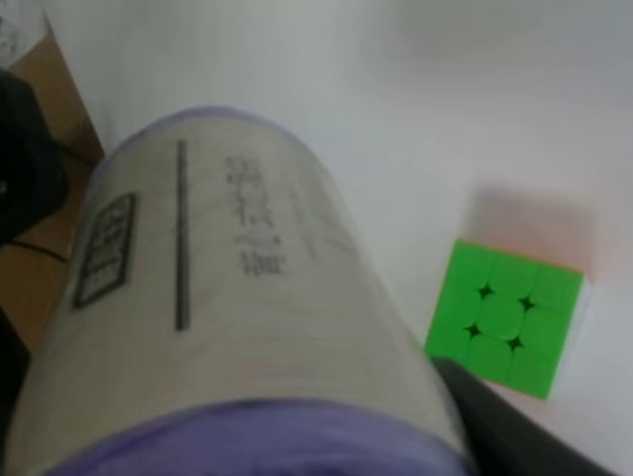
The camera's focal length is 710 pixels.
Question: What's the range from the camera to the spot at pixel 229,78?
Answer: Measured from the camera, the spot at pixel 229,78 is 42.7 centimetres away.

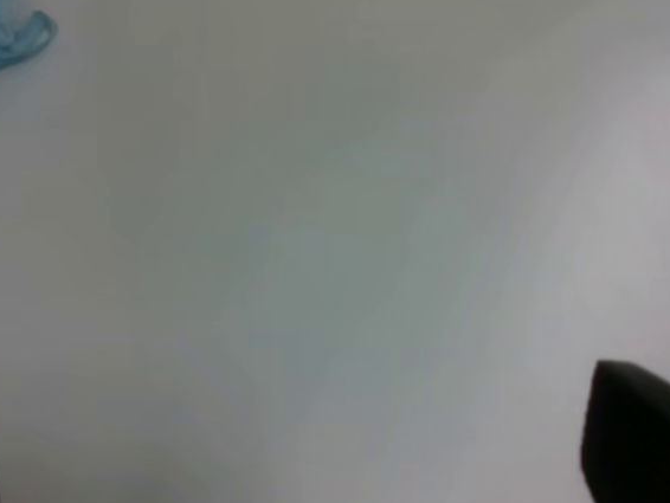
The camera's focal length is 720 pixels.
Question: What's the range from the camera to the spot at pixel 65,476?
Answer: Measured from the camera, the spot at pixel 65,476 is 34.8 centimetres away.

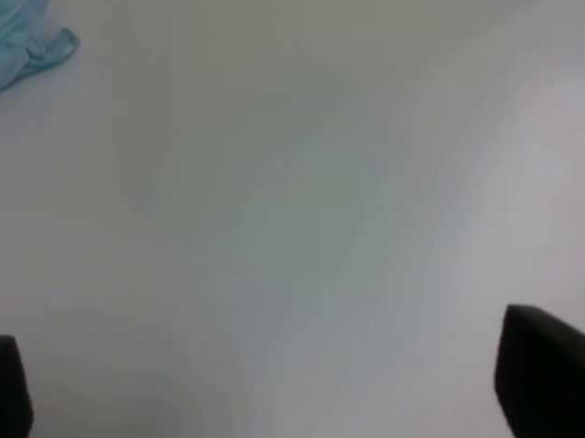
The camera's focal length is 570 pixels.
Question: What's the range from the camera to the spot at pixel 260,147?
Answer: Measured from the camera, the spot at pixel 260,147 is 45.8 centimetres away.

